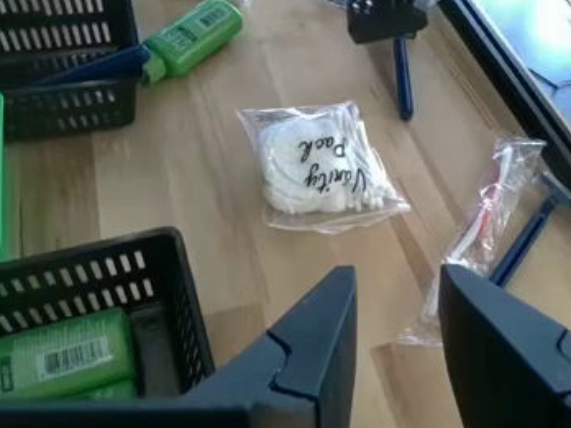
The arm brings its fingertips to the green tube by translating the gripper 134 mm to the left, 27 mm up and 326 mm forward.
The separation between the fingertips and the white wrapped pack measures 238 mm.
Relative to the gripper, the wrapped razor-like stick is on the right.
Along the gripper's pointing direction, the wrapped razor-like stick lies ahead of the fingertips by 238 mm.
